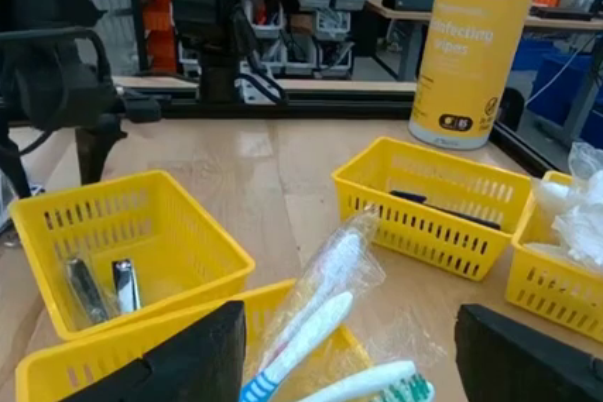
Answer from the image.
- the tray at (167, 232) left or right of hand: Left.
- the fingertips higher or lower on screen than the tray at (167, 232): Lower.
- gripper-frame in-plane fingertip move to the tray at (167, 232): Left by 120 mm; down by 66 mm.
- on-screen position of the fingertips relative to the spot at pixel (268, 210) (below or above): Below.
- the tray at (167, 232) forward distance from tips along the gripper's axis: 248 mm.
